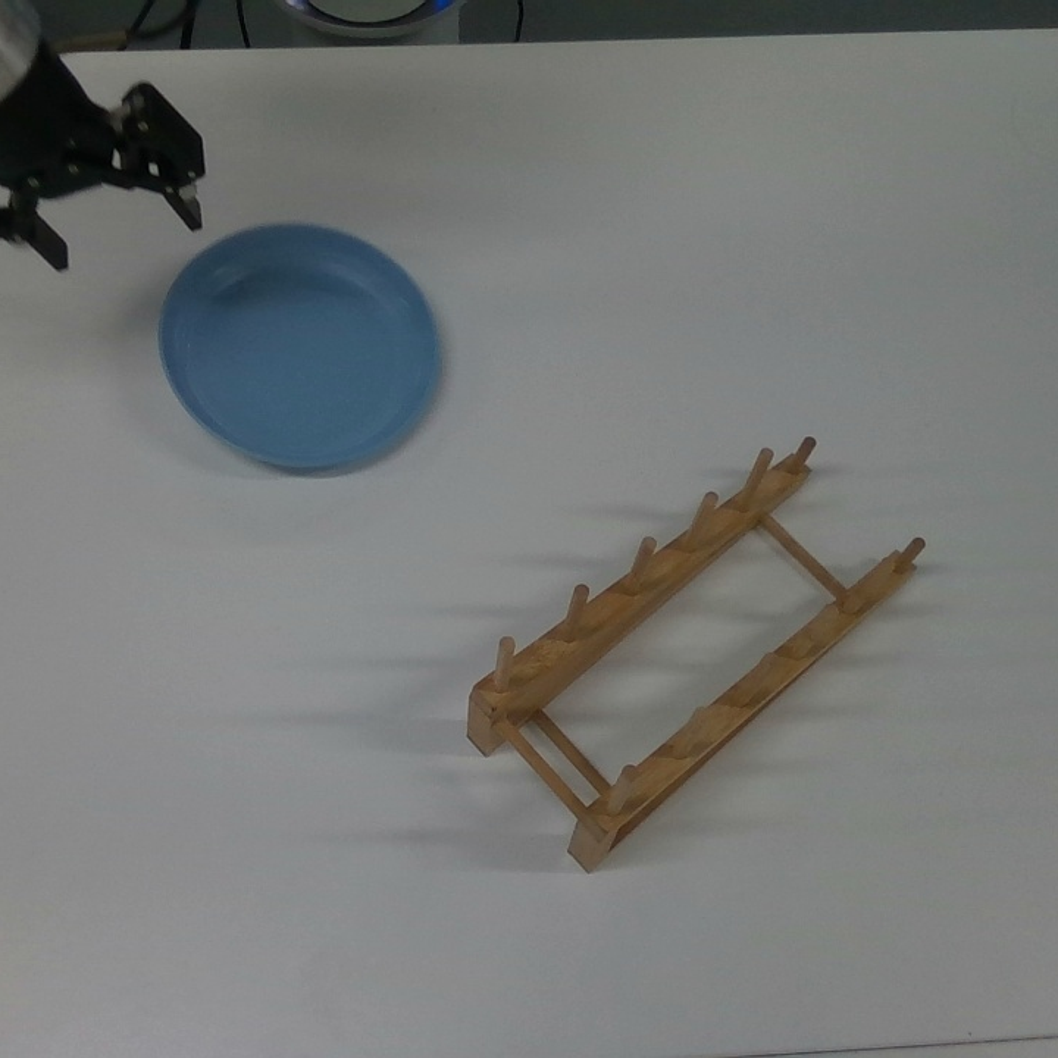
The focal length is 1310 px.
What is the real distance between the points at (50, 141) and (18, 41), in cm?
6.1
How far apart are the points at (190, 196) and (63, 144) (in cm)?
10.0
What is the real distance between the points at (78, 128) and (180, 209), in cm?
8.7
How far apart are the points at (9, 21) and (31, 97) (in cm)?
4.4
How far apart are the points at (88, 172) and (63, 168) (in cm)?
1.7
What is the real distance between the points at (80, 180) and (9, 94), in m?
0.079
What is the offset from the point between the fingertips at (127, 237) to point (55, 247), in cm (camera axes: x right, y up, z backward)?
-4.4, -0.8, 0.6
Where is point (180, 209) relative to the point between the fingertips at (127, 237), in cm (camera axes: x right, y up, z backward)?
4.1, 1.0, 3.1
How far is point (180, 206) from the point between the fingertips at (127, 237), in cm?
5.6
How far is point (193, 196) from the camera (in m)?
0.804
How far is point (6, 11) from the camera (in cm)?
64.6
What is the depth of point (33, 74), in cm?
68.1
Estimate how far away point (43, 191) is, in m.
0.770
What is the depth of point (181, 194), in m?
0.798
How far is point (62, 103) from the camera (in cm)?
70.5
